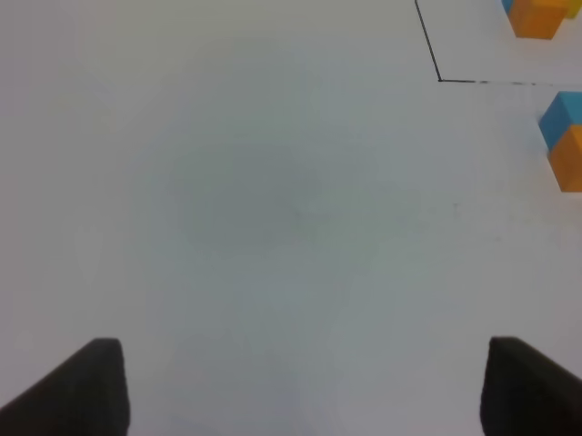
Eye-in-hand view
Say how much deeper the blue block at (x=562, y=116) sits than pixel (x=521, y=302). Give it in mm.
80
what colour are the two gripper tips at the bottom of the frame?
They're black.
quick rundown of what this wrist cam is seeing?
Mostly an empty, pale grey-white surface seen from above, with a thin dark line in the upper right. A few brightly coloured blocky pieces are cut off at the right edge and top right corner. Two dark gripper tips show at the bottom corners.
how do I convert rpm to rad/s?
Multiply the rpm by 2π/60, which is about 0.1047.
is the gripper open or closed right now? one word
Open
